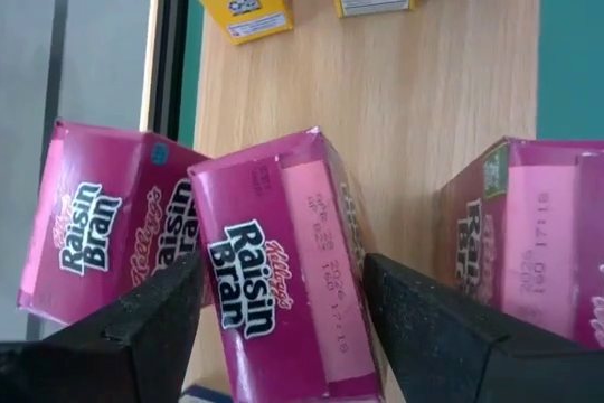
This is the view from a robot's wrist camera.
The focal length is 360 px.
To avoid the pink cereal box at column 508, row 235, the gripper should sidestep left.
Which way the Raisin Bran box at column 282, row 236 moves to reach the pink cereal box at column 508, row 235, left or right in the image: right.
